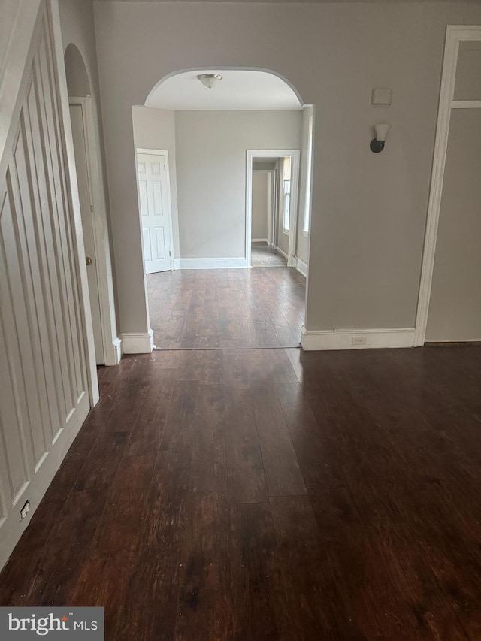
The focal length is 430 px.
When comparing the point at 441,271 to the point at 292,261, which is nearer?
the point at 441,271

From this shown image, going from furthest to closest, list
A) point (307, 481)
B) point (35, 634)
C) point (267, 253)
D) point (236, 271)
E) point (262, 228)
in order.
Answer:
point (262, 228) → point (267, 253) → point (236, 271) → point (307, 481) → point (35, 634)

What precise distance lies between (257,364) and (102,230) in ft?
5.42

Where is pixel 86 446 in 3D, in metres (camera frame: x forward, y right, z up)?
(2.46, -0.89, -0.73)

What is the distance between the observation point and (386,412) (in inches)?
111

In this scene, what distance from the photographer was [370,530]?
185 cm

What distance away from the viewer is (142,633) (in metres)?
1.41

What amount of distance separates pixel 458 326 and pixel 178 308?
124 inches

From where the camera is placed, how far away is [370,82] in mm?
3338

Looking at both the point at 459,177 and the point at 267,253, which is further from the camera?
the point at 267,253

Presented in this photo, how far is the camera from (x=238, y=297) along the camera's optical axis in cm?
591

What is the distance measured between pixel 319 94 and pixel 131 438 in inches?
114

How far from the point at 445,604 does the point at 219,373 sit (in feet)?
7.18

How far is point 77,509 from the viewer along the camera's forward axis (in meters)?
1.97

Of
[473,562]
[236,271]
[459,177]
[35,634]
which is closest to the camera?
[35,634]

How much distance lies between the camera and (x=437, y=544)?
69.9 inches

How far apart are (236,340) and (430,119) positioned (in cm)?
252

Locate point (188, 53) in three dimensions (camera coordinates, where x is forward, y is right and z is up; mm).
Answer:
(3203, -393, 2008)

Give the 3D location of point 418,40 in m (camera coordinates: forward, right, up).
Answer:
(3.28, 1.37, 2.16)

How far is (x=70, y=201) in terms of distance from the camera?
2.53 metres

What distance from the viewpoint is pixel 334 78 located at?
3314 mm

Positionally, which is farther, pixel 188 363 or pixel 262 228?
pixel 262 228

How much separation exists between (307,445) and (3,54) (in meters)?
2.37
